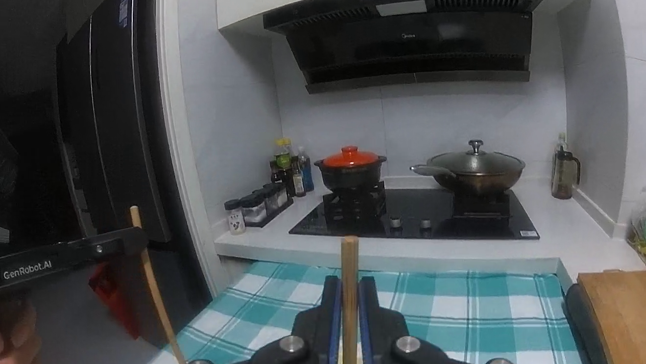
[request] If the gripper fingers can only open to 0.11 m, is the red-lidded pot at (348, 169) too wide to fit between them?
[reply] yes
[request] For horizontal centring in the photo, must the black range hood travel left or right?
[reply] left
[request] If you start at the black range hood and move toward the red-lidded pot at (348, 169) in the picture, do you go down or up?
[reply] down
